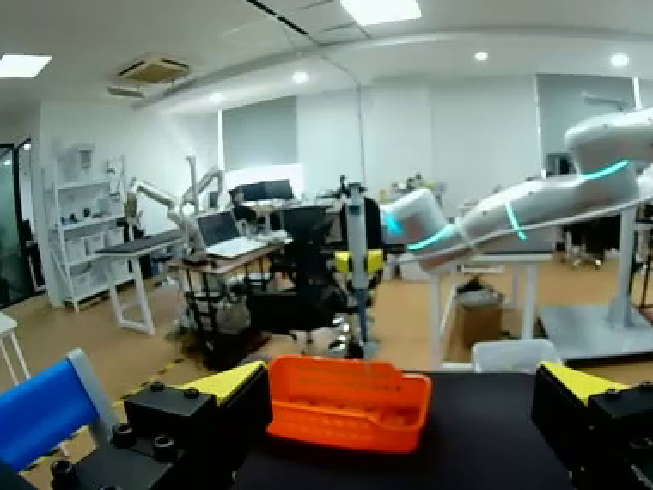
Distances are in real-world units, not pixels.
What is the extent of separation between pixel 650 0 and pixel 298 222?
4.31 m

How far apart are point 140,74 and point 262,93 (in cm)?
216.5

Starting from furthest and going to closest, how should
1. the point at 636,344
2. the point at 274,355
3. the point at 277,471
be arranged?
the point at 274,355, the point at 636,344, the point at 277,471

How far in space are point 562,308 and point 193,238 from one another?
292.9 cm

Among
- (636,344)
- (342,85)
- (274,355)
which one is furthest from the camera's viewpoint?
(342,85)

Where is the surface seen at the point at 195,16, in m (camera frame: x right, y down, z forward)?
(-1.197, -1.852, 2.479)

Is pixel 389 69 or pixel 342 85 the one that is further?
pixel 342 85

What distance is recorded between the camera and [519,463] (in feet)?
1.34

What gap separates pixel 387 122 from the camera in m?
5.03

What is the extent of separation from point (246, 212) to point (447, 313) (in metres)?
3.31

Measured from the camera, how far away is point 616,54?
109.49 inches

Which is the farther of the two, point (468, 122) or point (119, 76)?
point (468, 122)

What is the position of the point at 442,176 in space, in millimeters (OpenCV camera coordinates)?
(1625, -978, 4915)

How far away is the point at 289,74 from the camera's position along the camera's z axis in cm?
435.8

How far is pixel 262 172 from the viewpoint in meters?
6.12

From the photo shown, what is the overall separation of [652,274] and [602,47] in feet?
8.55

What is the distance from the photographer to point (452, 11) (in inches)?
104.87

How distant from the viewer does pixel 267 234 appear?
264.9 centimetres

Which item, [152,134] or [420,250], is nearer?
[420,250]

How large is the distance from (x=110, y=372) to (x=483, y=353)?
253.9cm

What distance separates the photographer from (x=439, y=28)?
3.12 metres

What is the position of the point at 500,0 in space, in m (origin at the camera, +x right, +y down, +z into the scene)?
(1.372, -2.093, 2.321)

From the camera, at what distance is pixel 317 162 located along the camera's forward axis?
5.68 metres
